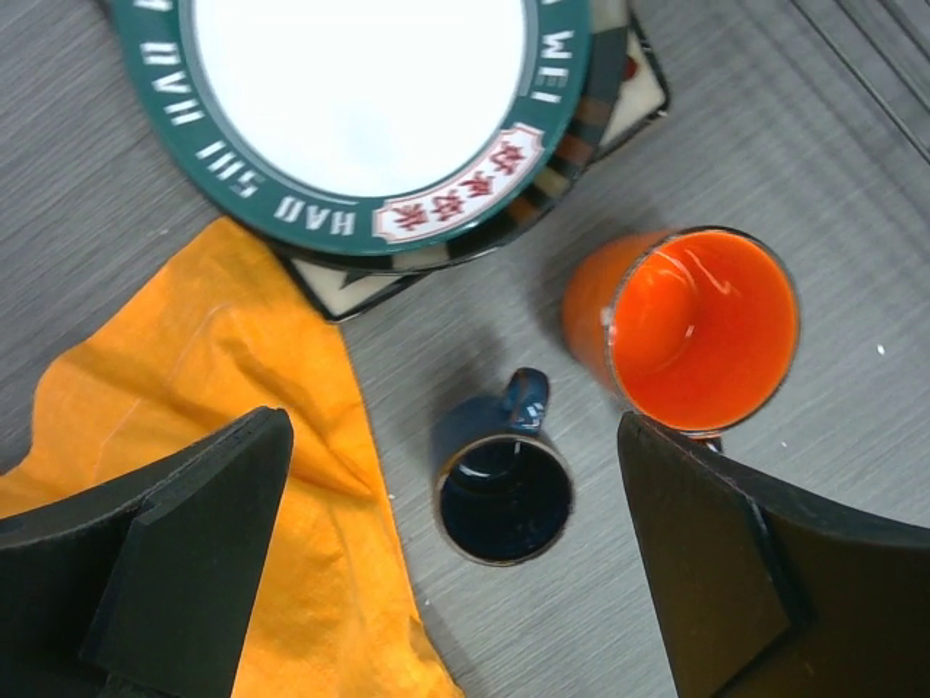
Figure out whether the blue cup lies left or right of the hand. I'm going with right.
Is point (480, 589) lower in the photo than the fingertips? Yes.
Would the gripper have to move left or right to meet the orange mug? The orange mug? right.
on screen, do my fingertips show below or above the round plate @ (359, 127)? The fingertips appear below the round plate @ (359, 127) in the shot.
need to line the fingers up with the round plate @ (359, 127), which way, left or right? That's left.
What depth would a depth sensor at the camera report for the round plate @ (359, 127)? Roughly 264 millimetres from the viewpoint.
